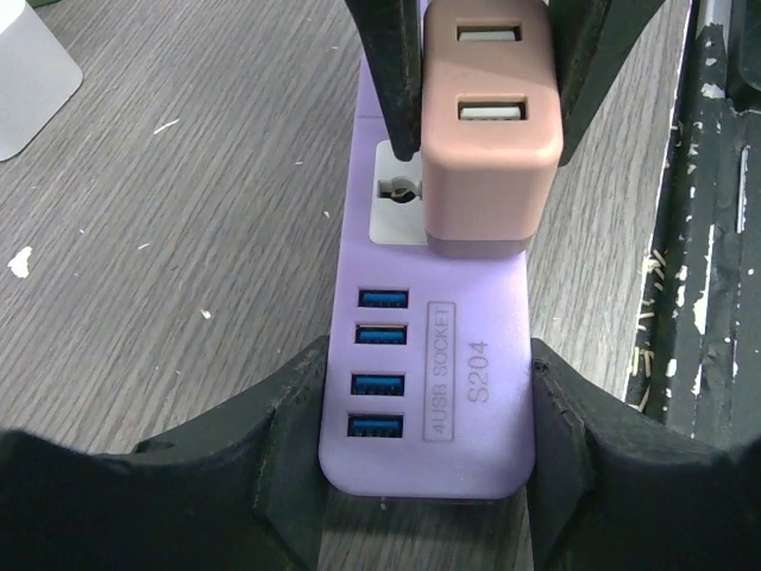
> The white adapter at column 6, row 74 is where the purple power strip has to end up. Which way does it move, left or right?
left
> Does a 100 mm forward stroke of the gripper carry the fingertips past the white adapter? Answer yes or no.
yes
